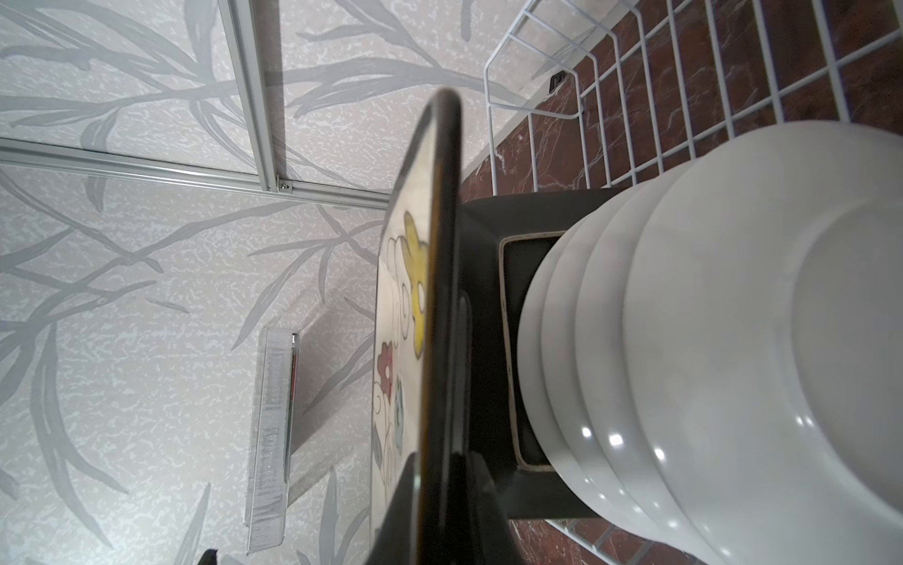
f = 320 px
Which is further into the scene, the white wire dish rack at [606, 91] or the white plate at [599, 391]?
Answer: The white wire dish rack.
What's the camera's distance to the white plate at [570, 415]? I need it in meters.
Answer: 0.167 meters.
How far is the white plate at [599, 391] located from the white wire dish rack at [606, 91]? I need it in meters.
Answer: 0.347 meters.
